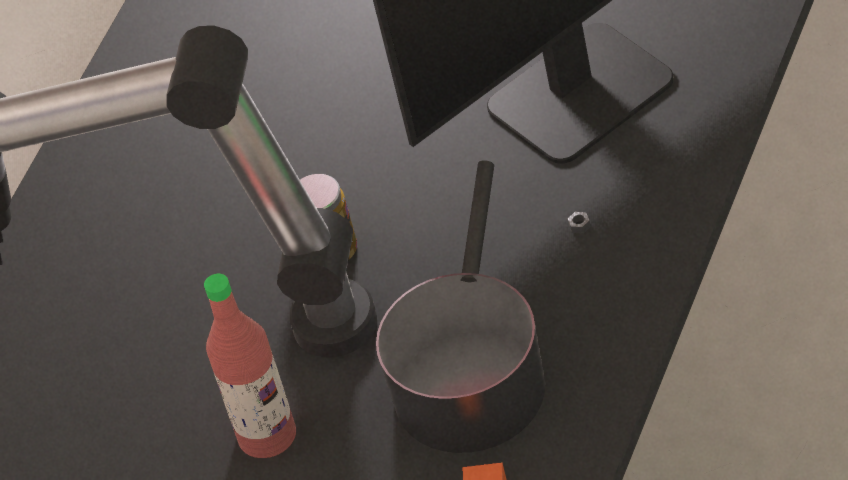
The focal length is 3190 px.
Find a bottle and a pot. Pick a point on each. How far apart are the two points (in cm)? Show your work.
Bottle: pixel (247, 376), depth: about 391.5 cm
Pot: pixel (463, 351), depth: about 409.1 cm
Offset across the image: about 26.8 cm
Depth offset = 409.1 - 391.5 = 17.6 cm
Distance = sqrt(offset across the image^2 + depth offset^2) = sqrt(26.8^2 + 17.6^2) = 32.1 cm
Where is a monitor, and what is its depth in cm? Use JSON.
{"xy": [499, 43], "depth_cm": 417.5}
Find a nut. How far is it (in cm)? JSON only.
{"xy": [579, 218], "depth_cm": 420.4}
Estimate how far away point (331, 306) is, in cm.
408.4
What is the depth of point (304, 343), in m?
4.12
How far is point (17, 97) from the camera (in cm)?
391.9
